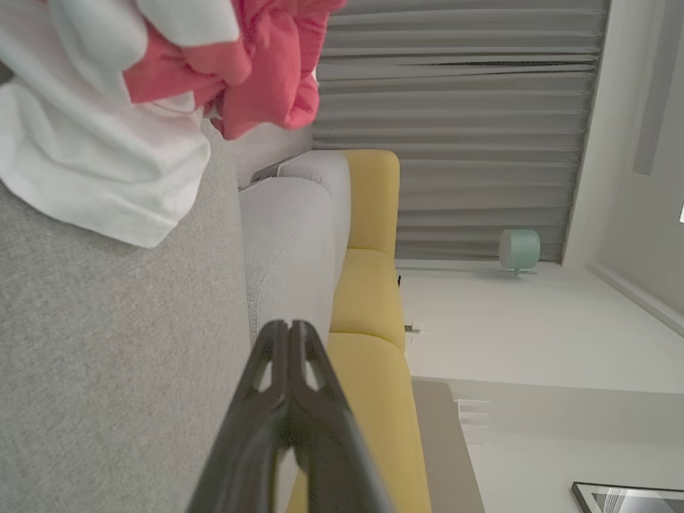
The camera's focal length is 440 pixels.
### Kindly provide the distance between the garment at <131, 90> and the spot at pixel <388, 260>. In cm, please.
Estimated: 271.3 centimetres.

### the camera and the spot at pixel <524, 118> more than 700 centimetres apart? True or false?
False.

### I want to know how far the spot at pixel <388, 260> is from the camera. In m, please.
Approximately 2.812 metres.

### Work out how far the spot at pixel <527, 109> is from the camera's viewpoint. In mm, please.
Around 3574 millimetres.

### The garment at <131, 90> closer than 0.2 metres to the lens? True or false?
True.

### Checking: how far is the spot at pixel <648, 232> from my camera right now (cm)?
Looks like 320.1 centimetres.

